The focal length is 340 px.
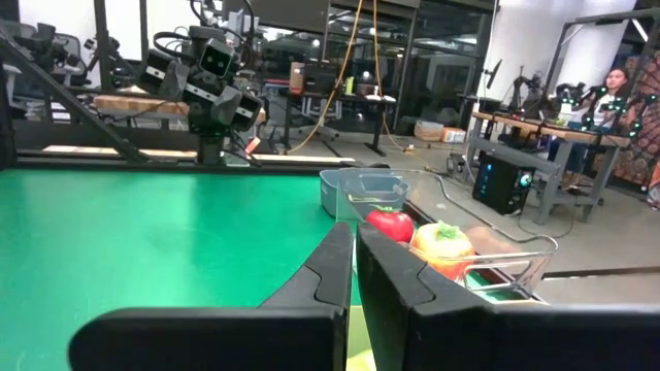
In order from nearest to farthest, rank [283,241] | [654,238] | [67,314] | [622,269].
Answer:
[67,314] → [283,241] → [622,269] → [654,238]

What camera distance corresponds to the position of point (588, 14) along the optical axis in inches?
167.11

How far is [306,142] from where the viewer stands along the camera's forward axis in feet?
13.336

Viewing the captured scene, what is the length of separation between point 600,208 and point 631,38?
6.858 feet

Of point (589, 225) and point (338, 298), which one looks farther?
point (589, 225)

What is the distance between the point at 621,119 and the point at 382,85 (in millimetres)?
2614

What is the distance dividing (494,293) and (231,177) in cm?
53.2

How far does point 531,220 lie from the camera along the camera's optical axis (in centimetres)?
297.1

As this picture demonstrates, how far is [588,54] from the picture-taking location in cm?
419.0

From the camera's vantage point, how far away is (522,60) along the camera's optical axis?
465.5cm

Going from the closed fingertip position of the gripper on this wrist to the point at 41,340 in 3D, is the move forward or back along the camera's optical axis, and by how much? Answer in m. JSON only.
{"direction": "forward", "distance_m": 0.171}

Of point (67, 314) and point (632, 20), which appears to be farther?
point (632, 20)

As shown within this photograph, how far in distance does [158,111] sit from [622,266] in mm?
3078

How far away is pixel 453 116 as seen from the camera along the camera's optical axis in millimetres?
5159

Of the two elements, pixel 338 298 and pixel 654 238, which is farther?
pixel 654 238

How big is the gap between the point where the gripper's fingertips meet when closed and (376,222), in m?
0.340

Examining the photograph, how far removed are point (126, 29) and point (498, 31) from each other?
4.613 meters

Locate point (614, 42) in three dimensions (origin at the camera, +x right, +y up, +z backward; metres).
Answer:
(3.434, 1.691, -3.982)

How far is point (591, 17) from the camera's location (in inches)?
162.69

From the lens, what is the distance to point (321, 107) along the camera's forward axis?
3862 millimetres

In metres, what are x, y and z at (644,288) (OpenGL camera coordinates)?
(2.027, -0.669, -2.131)

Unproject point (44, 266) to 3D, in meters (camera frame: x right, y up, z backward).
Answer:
(-0.314, -0.092, -0.368)

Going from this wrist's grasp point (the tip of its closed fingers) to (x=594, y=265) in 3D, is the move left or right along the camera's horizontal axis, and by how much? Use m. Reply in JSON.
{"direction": "right", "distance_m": 1.846}

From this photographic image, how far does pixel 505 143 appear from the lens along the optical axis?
343.3 centimetres

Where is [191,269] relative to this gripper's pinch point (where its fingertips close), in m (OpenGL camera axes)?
(-0.171, -0.082, -0.284)

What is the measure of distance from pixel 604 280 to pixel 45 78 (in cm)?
290.3

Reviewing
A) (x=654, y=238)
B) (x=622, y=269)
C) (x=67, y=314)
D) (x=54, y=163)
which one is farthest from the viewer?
(x=654, y=238)
